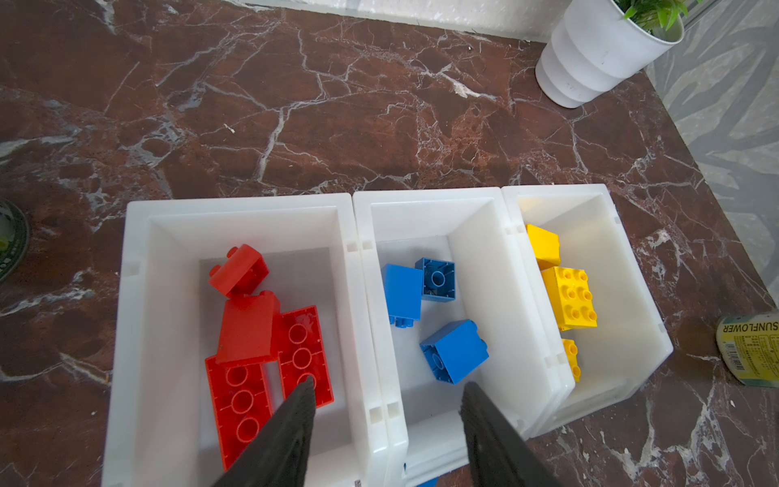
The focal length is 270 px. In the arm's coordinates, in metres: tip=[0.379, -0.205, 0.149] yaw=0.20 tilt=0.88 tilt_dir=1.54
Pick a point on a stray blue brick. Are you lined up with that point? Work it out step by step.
Stray blue brick: pixel (452, 349)
Where the gripper would land if lowered vertically: (351, 383)
Error right in the picture ~ 0.085 m
Error up in the picture ~ 0.020 m
Picture right, in the arm's axes = (cos(yaw), sin(yaw)) = (cos(0.20), sin(0.20)) = (0.980, 0.199)
Picture up, in the arm's axes = (-sin(yaw), cos(yaw)) = (-0.199, 0.980)
Move = error right * picture right + error up * picture up = 0.085 * (0.980, 0.199) + 0.020 * (-0.199, 0.980) = (0.079, 0.037) m
Target = tip + move = (0.379, -0.205) + (0.079, 0.037) = (0.458, -0.168) m
Distance to move = sqrt(0.079**2 + 0.037**2) = 0.087 m
Lined up (within 0.02 m)? 0.087 >= 0.02, so no
